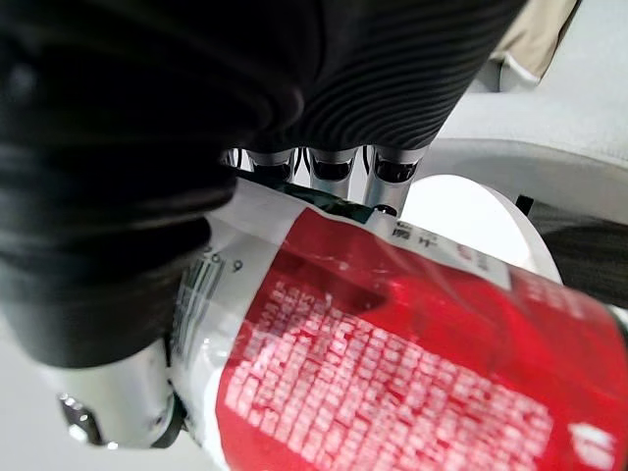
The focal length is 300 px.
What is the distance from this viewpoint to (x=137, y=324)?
0.059 metres

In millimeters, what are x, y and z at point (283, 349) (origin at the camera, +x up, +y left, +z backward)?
(-22, 5, -64)

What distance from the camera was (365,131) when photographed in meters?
0.075

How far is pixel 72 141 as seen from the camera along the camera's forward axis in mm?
40

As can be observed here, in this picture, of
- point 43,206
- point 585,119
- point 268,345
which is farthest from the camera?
point 585,119

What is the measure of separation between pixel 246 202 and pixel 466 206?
0.326 meters

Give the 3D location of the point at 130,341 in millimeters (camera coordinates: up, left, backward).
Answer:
(-19, 36, -60)

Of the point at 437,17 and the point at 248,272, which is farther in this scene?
the point at 248,272

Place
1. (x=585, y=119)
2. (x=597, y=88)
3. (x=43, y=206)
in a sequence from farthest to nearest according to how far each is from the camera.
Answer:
(x=597, y=88) → (x=585, y=119) → (x=43, y=206)

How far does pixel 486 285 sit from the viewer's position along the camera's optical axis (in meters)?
0.068

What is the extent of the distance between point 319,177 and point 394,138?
5.2 cm

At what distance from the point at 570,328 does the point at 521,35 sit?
0.639 m

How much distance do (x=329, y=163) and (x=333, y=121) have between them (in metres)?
0.049

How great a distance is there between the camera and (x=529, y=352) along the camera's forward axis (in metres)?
0.058

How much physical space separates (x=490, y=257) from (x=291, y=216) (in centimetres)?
5.2

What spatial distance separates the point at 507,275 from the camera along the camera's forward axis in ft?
0.233

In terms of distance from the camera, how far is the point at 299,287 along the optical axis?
0.218 feet

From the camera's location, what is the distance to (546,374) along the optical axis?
0.183 ft

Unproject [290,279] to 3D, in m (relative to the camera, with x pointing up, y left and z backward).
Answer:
(-0.007, 0.003, -0.067)

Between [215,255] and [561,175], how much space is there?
419 millimetres

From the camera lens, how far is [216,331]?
0.220ft

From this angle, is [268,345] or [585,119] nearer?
[268,345]

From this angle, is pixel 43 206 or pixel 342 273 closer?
pixel 43 206
